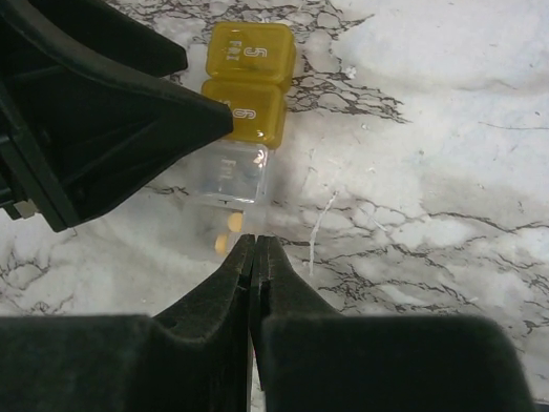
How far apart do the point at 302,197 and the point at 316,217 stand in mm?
12

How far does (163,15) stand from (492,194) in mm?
202

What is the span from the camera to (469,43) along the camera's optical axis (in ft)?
0.631

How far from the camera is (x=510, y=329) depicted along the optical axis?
0.180m

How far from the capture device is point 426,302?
190mm

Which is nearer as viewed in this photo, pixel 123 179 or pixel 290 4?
pixel 123 179

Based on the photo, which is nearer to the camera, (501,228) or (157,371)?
(157,371)

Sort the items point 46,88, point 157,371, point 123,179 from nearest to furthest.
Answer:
point 157,371 < point 46,88 < point 123,179

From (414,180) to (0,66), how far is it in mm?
166

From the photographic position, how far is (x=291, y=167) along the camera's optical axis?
0.211 metres

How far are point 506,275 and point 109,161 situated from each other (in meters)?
0.175

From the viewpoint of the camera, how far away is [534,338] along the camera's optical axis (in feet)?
0.582

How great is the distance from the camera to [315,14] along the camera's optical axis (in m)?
0.213

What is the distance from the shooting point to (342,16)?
209 millimetres

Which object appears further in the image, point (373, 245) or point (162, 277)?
point (162, 277)

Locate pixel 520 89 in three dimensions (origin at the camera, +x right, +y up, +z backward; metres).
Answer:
(0.113, 0.053, -0.185)

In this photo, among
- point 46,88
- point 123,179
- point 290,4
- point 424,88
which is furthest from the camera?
point 290,4

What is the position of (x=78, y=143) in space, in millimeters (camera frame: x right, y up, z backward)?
(-71, 23, -149)

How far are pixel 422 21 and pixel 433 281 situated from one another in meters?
0.125

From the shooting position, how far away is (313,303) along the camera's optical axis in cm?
8.6

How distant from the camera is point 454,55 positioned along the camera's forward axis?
0.636 feet

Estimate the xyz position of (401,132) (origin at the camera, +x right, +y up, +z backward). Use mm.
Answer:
(61, 35, -198)
